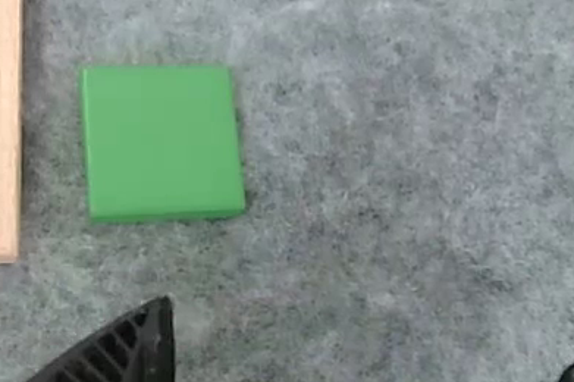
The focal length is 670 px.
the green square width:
3.6 centimetres
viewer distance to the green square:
15.4 centimetres
